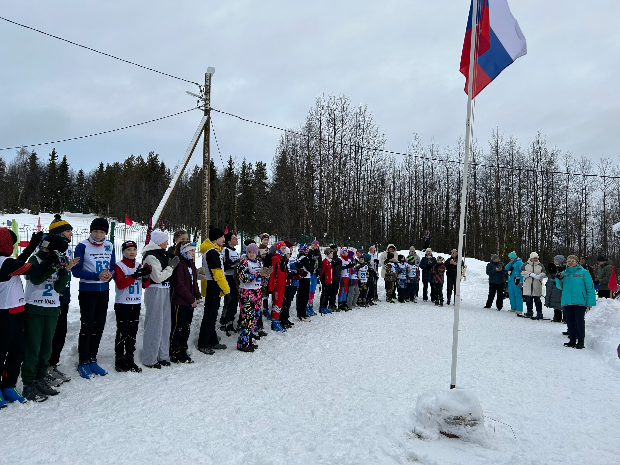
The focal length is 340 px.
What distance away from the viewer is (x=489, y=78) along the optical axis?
4.69 metres

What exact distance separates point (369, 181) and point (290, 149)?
9.42 meters

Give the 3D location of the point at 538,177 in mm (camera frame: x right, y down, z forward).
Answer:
(25149, -6104, 37750)

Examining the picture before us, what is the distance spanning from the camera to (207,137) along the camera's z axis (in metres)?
9.78

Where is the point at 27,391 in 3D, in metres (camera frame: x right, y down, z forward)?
(-3.22, 1.81, 3.90)

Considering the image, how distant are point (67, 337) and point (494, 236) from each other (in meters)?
43.7

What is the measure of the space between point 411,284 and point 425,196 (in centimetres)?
3648

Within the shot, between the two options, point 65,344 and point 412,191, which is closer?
point 65,344

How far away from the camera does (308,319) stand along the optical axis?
906 centimetres

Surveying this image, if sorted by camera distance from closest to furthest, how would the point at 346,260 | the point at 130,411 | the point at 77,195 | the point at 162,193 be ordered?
1. the point at 130,411
2. the point at 346,260
3. the point at 162,193
4. the point at 77,195

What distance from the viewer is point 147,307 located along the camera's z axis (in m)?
5.21

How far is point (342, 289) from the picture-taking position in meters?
10.9

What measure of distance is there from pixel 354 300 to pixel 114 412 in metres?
8.51

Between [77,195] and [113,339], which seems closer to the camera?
[113,339]

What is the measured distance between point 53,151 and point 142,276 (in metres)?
77.4

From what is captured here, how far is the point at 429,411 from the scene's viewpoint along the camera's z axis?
3.56 metres

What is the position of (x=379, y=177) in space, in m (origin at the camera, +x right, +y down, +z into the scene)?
(8.83, -7.04, 43.53)

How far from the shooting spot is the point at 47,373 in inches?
165

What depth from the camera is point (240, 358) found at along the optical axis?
5.71 metres

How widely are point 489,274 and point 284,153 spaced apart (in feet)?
89.7

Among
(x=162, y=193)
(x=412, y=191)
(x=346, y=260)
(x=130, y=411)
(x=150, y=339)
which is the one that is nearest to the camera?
(x=130, y=411)

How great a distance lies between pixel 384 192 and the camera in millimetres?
46750

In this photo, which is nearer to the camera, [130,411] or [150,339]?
[130,411]
